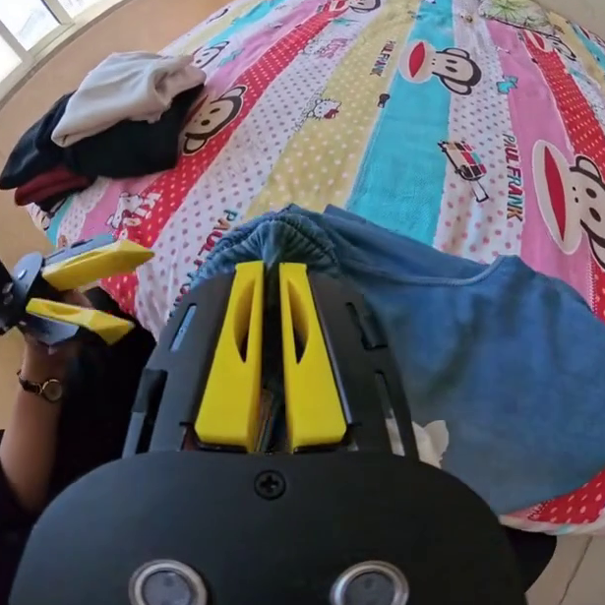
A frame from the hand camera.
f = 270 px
In this picture, how far from the camera is point (321, 389)? Round it. 3 in.
what is distance of point (212, 333) to the camera
Round it. 3 in.
Which has the lower depth value, point (170, 281) or point (416, 61)? Point (170, 281).
For point (481, 94) and point (219, 406), whose distance to the camera is larger? Point (481, 94).
Would point (189, 205) be more than 30 in from the camera in this shot? No.
What is the Euclidean distance between point (189, 205) and point (416, 61)? Round it. 19 in.
